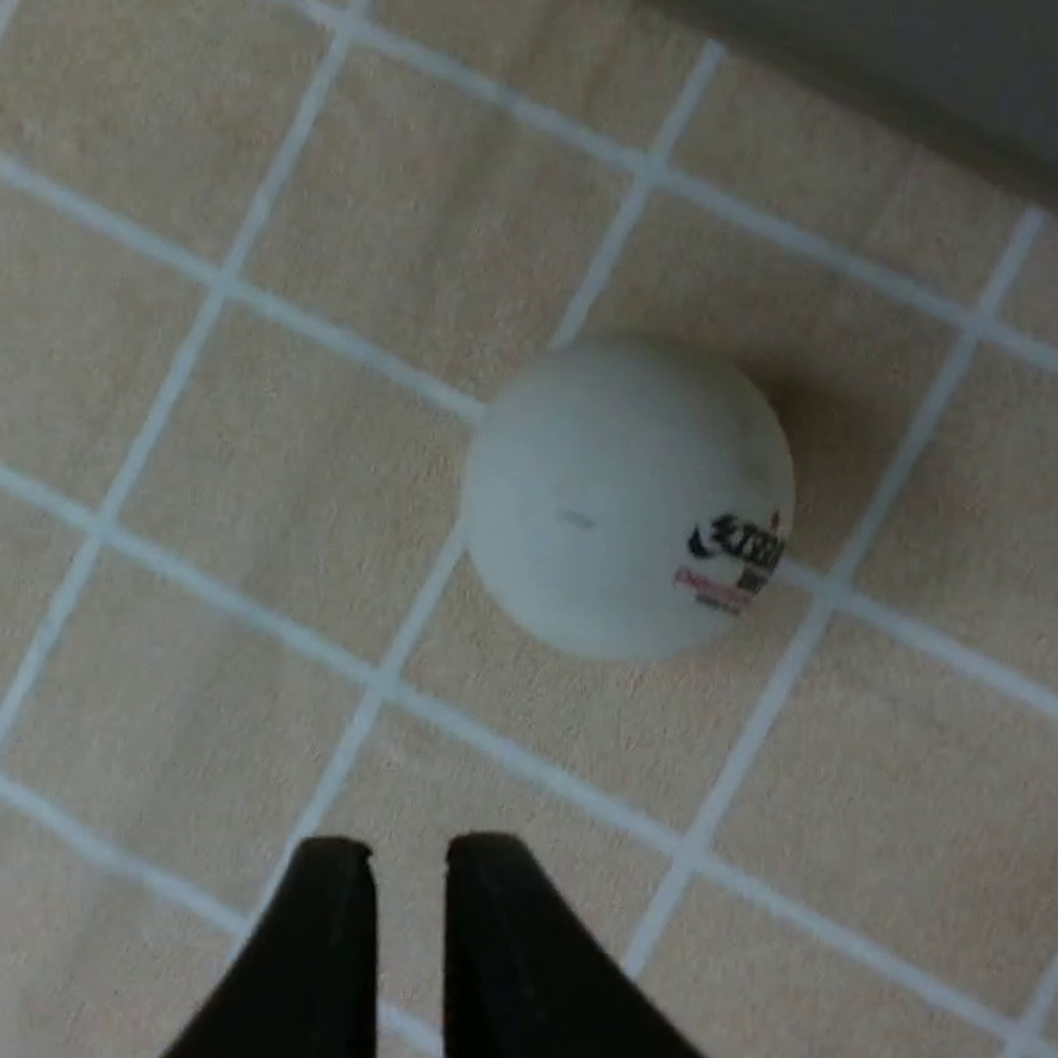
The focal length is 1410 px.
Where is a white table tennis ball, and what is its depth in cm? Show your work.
Position in the image: (627, 466)
Endpoints: (468, 455), (782, 545)
Apparent size = √((782 - 468)² + (545 - 455)²) = 327 px
Actual size ≈ 3.8 cm
Depth = focal length × actual size / apparent size = 1410 × 3.8 / 327 = 16.4 cm
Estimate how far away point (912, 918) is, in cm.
18.8
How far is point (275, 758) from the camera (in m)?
0.202
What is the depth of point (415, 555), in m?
0.201
